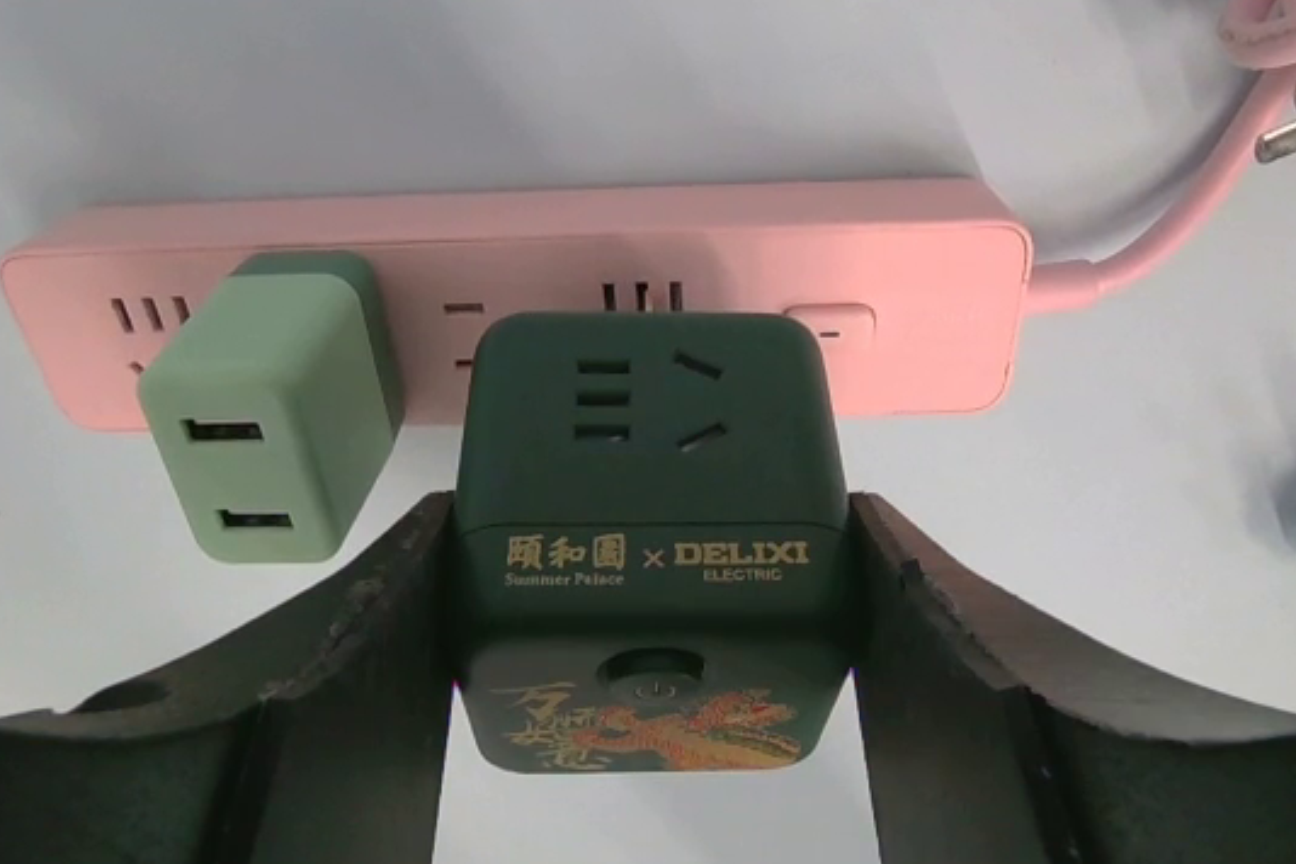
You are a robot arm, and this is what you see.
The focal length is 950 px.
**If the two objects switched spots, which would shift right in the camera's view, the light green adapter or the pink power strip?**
the light green adapter

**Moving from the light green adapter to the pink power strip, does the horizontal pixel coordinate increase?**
yes

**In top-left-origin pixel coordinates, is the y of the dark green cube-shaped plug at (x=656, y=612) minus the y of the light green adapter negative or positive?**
positive

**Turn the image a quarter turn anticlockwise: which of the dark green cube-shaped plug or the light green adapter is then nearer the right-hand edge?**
the dark green cube-shaped plug

